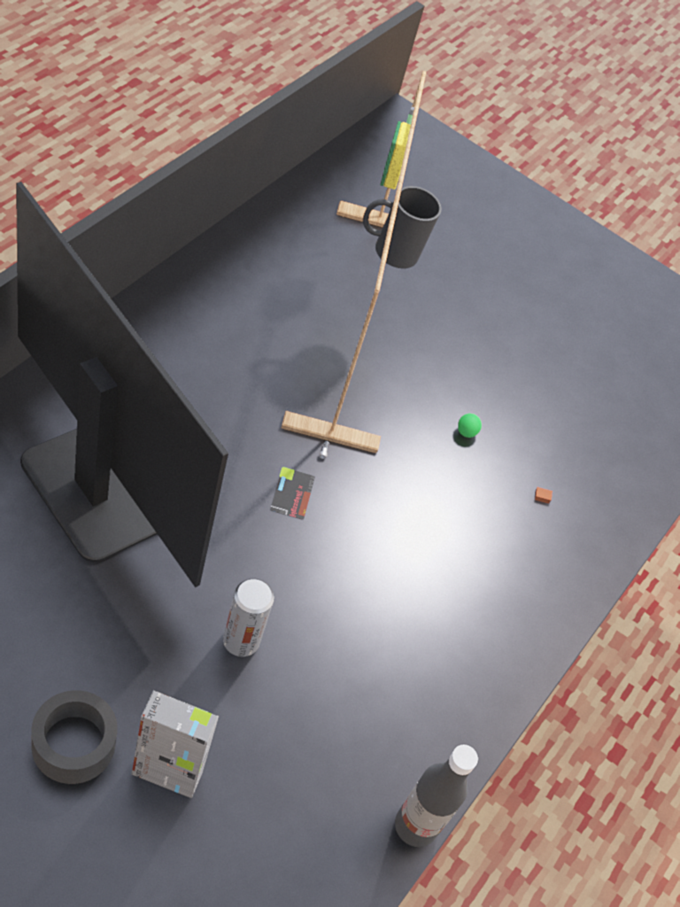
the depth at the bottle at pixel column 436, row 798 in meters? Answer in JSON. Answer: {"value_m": 1.50}
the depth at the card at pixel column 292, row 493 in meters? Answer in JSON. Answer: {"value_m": 1.90}
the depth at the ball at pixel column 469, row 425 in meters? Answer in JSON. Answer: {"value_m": 2.01}
